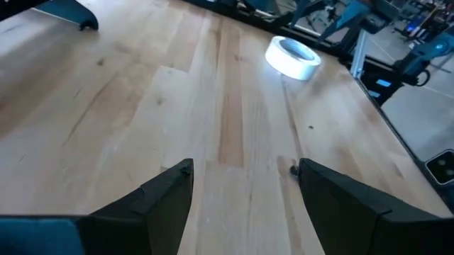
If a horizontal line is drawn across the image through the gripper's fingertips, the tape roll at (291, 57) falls above it.
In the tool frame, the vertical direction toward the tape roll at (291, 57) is up.
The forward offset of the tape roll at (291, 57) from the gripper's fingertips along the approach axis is 0.379 m.
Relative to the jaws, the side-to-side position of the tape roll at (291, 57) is 0.112 m to the right.
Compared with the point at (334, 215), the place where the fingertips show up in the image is higher.
